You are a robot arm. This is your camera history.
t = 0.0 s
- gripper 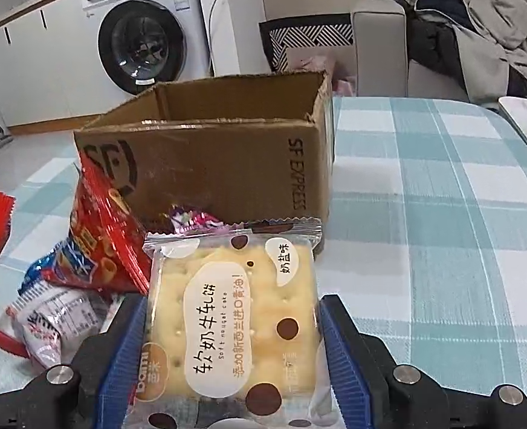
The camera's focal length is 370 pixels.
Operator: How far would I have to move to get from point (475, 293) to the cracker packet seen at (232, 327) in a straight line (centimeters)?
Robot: Around 20.2cm.
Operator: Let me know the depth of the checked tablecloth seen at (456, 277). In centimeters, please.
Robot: Around 23.8cm.
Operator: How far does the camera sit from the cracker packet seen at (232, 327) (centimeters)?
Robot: Around 9.7cm.
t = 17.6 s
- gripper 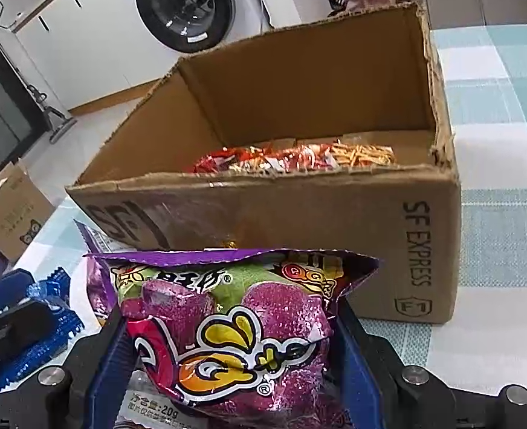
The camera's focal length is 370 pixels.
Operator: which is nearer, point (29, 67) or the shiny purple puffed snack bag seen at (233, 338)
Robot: The shiny purple puffed snack bag seen at (233, 338).
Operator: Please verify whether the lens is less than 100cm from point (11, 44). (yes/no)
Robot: No.
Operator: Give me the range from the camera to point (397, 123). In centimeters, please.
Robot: Around 25.9cm.
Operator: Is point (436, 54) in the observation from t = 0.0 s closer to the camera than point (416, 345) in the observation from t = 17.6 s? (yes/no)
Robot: No.
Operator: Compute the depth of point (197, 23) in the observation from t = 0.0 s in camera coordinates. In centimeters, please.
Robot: Around 146.9cm.
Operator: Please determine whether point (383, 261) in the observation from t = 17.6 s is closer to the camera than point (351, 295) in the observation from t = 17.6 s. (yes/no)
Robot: Yes.
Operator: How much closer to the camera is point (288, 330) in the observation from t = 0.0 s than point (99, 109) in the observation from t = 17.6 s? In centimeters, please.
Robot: 227.5cm.
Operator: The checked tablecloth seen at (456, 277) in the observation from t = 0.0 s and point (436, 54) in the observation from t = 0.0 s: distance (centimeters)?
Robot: Around 110.7cm.
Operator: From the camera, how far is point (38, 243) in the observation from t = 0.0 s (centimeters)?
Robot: Around 32.9cm.
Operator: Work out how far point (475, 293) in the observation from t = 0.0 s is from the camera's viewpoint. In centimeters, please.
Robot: Around 22.4cm.
